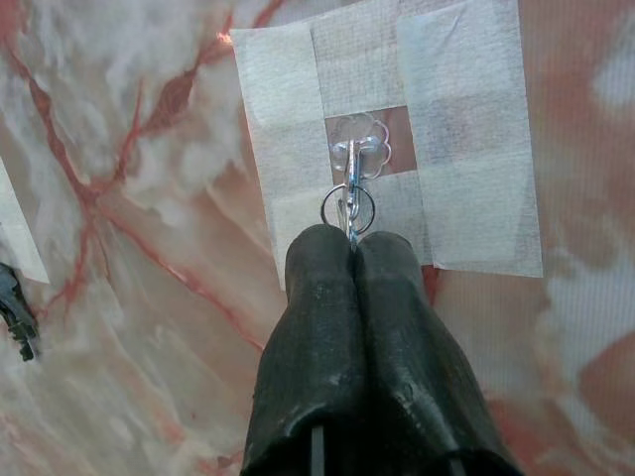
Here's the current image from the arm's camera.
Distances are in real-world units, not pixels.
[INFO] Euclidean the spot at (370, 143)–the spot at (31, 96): 20 centimeters
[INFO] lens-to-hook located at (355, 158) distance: 14 centimeters
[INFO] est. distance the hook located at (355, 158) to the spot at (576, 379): 10 centimeters
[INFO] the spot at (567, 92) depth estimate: 11 centimeters
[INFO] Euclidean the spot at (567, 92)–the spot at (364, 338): 9 centimeters
